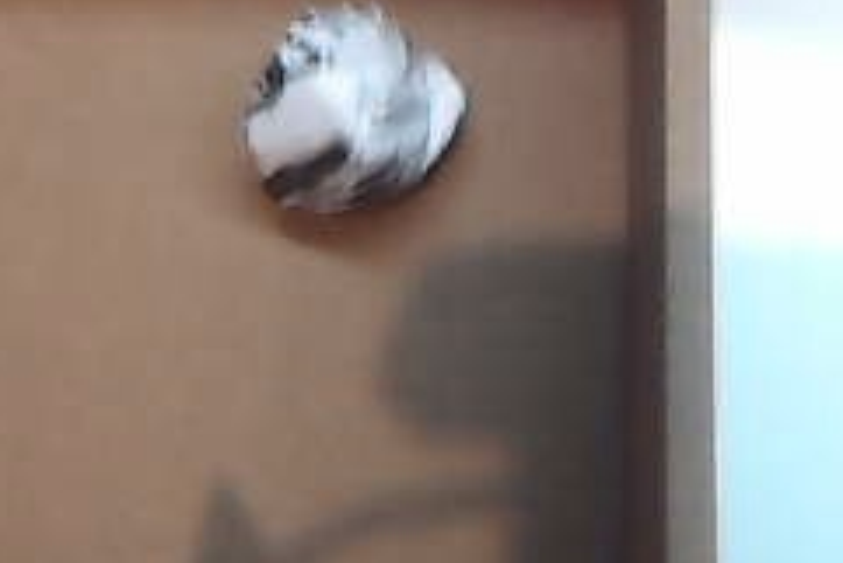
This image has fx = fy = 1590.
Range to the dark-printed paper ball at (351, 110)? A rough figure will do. Around 23 cm
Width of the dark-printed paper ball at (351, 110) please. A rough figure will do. Around 3 cm
